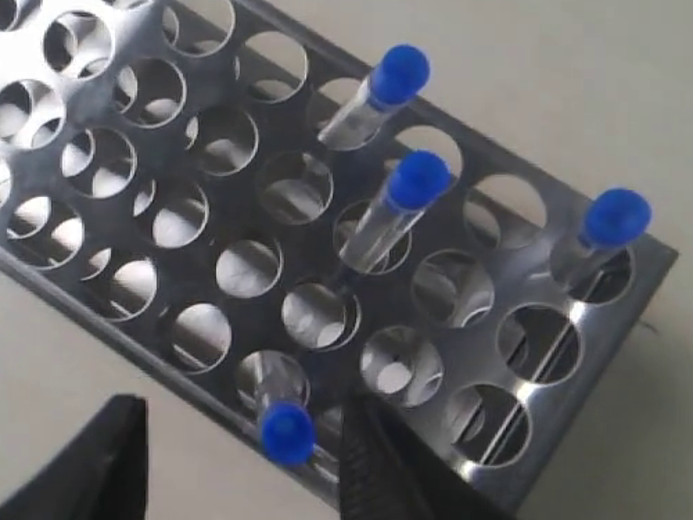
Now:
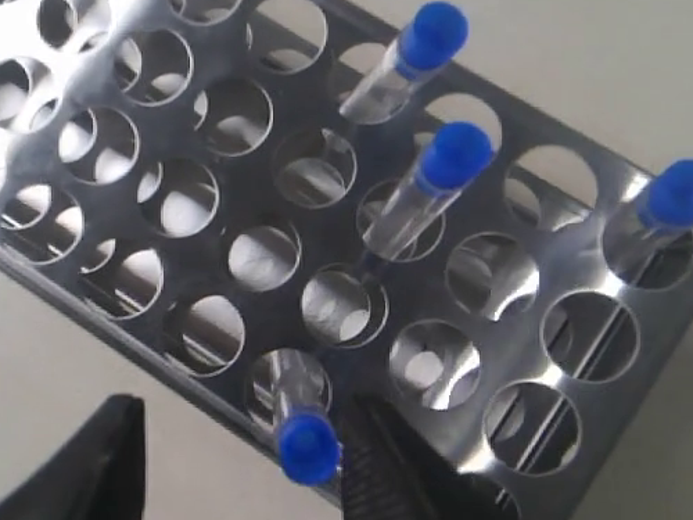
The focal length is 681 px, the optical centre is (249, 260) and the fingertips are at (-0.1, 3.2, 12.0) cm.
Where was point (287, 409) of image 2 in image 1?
[268, 402]
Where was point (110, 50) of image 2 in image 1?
[109, 76]
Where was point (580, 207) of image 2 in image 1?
[531, 229]
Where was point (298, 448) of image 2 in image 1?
[278, 432]
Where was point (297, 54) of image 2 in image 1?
[281, 85]
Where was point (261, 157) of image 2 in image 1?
[246, 177]
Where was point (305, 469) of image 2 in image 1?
[285, 452]
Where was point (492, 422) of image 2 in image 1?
[459, 425]
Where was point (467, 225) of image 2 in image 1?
[431, 242]
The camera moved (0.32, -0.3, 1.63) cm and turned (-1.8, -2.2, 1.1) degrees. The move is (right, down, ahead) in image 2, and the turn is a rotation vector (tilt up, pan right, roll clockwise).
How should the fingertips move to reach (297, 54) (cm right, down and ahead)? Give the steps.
Same point in image 1: (281, 85)
Lens distortion: small
With the camera's turn undone = (281, 85) rotated by (1.8, 2.2, -1.1) degrees = (304, 61)
Shift in x = 304 - 297 = 7 px, too small to triangulate
Depth by eye: about 18.4 cm
Right of the camera = (x - centre x) * depth / focal length = (297 - 249) * 18.4 / 681 = 1.3 cm
Down from the camera = (y - centre y) * depth / focal length = (54 - 260) * 18.4 / 681 = -5.6 cm
From the fingertips = (right, down, depth) - fingertips = (1.3, -5.6, 18.4) - (-0.1, 3.2, 12.0) = (1.4, -8.8, 6.4) cm
Would closing now pinch that exact spot? no
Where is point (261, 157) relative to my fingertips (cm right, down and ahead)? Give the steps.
Same point in image 1: (246, 177)
Lens distortion: small
With the camera's turn undone = (246, 177) rotated by (1.8, 2.2, -1.1) degrees = (270, 155)
Shift in x = 270 - 261 = 9 px, too small to triangulate
Depth by eye: about 17.9 cm
Right of the camera = (x - centre x) * depth / focal length = (261 - 249) * 17.9 / 681 = 0.3 cm
Down from the camera = (y - centre y) * depth / focal length = (157 - 260) * 17.9 / 681 = -2.7 cm
From the fingertips = (right, down, depth) - fingertips = (0.3, -2.7, 17.9) - (-0.1, 3.2, 12.0) = (0.4, -5.9, 5.9) cm
Would closing now pinch that exact spot? no
